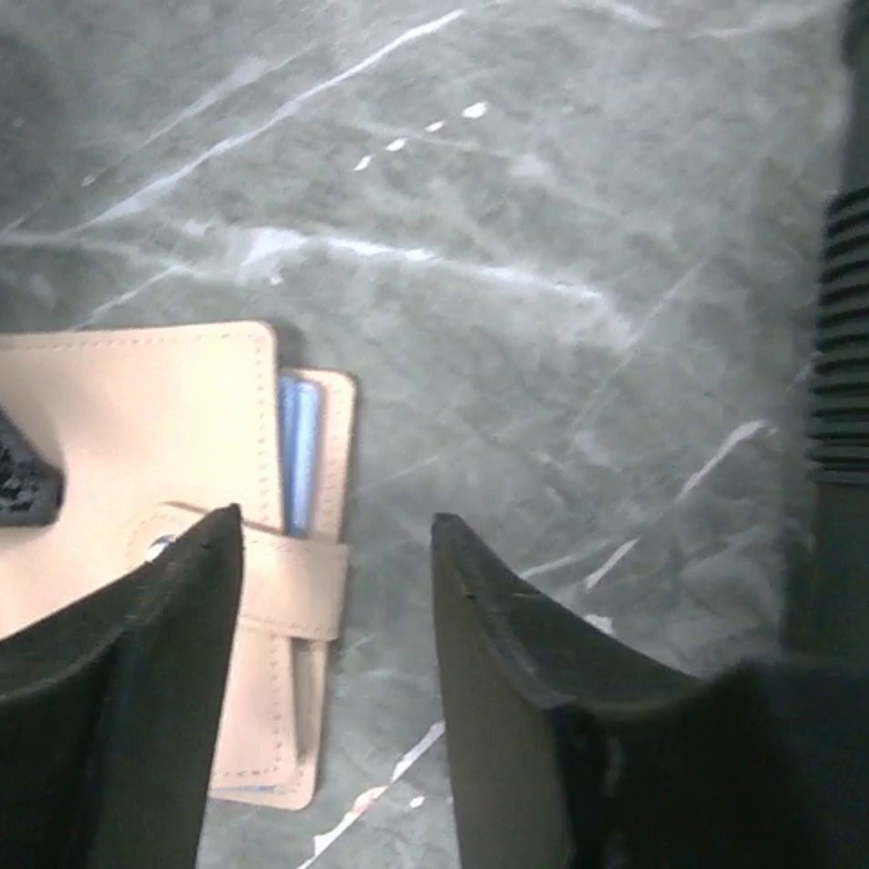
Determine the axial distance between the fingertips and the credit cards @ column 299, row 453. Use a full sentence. In the gripper's forward direction, the gap from the tips to the credit cards @ column 299, row 453 measures 0.031 metres.
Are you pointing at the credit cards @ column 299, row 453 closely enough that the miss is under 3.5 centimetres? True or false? True.
